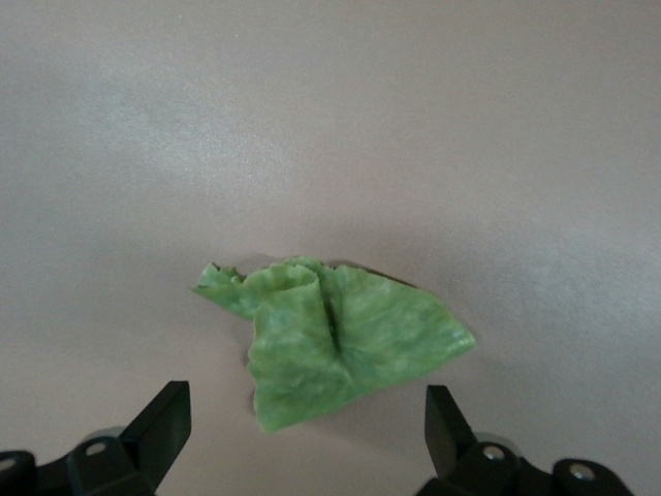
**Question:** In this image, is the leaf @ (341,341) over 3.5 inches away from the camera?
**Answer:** Yes

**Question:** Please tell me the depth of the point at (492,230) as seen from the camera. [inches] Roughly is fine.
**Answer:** Approx. 8 inches

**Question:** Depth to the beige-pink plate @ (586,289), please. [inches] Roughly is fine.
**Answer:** I can't find the beige-pink plate in this picture.

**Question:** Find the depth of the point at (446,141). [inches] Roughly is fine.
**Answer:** Approx. 8 inches

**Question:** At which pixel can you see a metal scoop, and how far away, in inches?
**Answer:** I can't spot any metal scoop.

